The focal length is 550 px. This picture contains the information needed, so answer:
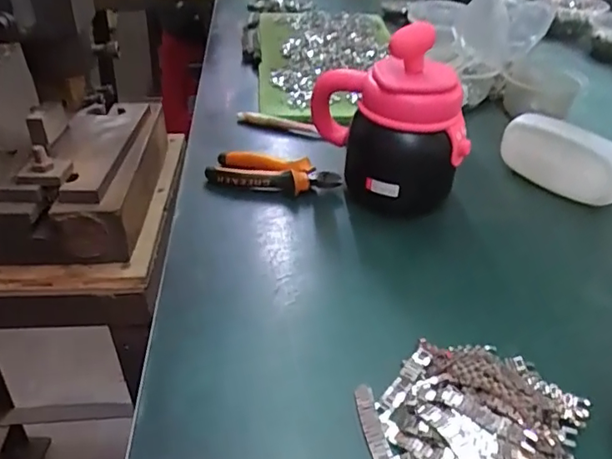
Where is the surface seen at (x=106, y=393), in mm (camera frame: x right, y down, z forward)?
(-477, 391, 1309)

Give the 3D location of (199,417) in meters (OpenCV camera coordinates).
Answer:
(-0.072, 0.128, 0.372)

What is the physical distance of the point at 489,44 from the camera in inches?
33.75

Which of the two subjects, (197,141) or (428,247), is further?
(197,141)

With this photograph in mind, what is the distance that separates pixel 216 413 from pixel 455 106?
36.3 cm

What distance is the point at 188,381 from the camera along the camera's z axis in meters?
0.397

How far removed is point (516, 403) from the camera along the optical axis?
0.362 m

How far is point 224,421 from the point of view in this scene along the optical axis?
370 mm

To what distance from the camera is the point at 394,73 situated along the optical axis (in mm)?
534

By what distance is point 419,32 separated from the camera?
49.7 centimetres

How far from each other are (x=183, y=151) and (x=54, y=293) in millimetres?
293

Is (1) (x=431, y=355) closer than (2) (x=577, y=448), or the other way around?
(2) (x=577, y=448)

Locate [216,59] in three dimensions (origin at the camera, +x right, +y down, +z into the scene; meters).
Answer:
(-0.160, -0.303, 0.981)

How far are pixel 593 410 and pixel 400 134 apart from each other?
290 mm

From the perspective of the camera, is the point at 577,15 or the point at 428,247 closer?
the point at 428,247

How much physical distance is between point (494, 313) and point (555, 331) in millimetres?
63

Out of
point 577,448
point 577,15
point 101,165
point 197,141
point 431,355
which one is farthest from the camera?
point 577,15

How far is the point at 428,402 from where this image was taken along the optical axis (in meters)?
0.369

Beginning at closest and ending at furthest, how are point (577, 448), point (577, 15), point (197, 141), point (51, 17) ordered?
1. point (577, 448)
2. point (51, 17)
3. point (197, 141)
4. point (577, 15)

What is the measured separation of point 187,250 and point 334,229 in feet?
0.494

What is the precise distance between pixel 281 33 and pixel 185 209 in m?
0.583

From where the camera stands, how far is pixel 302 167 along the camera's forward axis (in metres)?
0.620

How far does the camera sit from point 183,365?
41.3 cm
